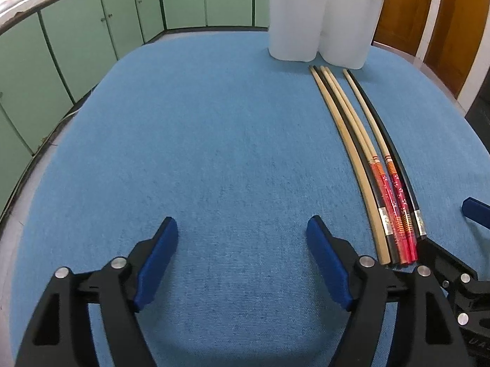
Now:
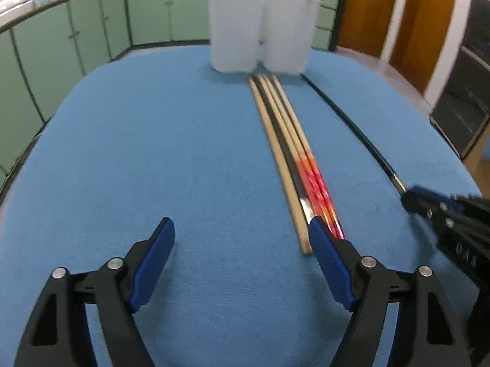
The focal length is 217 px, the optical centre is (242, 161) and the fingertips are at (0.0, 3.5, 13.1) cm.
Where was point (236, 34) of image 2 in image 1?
[299, 22]
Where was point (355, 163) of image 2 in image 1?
[419, 169]
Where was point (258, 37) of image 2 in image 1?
[320, 27]
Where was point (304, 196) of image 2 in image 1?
[381, 203]
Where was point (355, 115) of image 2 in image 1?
[409, 116]
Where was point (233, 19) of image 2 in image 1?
[297, 5]
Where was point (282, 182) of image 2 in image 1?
[360, 185]
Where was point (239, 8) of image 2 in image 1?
out of view
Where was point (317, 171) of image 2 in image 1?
[395, 176]
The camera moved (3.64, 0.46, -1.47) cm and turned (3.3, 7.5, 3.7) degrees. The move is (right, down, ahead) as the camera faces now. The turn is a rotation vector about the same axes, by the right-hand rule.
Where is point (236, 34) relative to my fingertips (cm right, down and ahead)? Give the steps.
In image 1: (299, 22)
Lens distortion: too large to triangulate
Estimated depth: about 24.4 cm
Right of the camera: about -0.7 cm
Down from the camera: about -16.3 cm
Offset = (right, down, depth) - fingertips = (-0.7, -16.3, 24.4) - (0.0, 3.5, 13.1) = (-0.7, -19.8, 11.3) cm
Between the fingers? no
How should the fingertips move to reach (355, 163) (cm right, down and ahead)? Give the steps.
In image 1: (419, 169)
Lens distortion: too large to triangulate
Estimated depth: about 18.2 cm
Right of the camera: about 10.6 cm
Down from the camera: about 0.2 cm
Offset = (right, down, depth) - fingertips = (10.6, 0.2, 18.2) - (0.0, 3.5, 13.1) = (10.6, -3.3, 5.1) cm
Between the fingers? no
